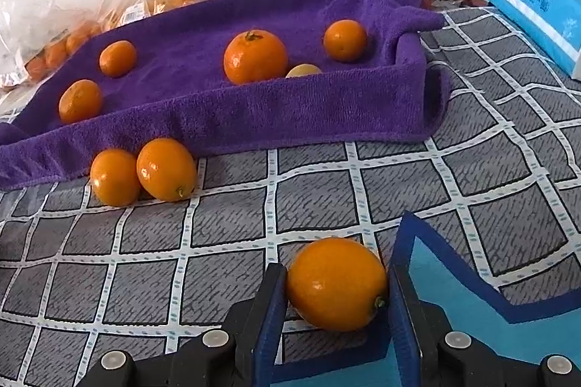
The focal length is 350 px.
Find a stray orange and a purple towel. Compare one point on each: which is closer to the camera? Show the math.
Stray orange: pixel (335, 279), depth ≈ 10.2 cm
Purple towel: pixel (170, 42), depth ≈ 30.8 cm
Compare the depths: 10.2 < 30.8
Closer: stray orange
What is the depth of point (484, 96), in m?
0.189
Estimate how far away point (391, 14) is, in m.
0.213
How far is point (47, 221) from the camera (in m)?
0.164
